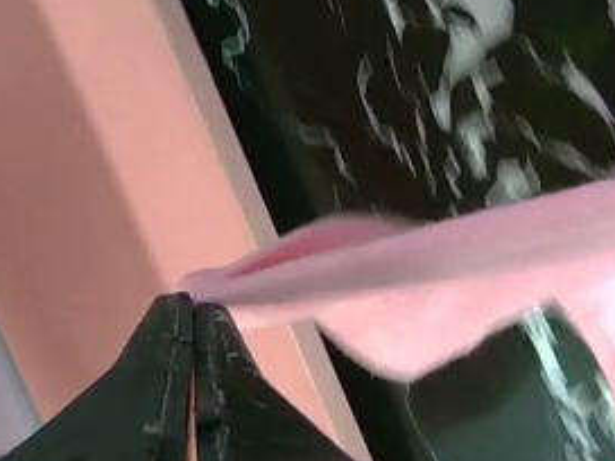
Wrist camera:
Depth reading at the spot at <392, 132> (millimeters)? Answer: Roughly 315 millimetres.
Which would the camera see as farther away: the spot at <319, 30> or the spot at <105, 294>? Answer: That would be the spot at <105, 294>.
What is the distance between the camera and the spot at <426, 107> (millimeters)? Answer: It's about 305 millimetres away.
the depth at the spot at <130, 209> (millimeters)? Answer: Its depth is about 353 millimetres.
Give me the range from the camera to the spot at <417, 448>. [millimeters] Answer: Somewhere near 363 millimetres.
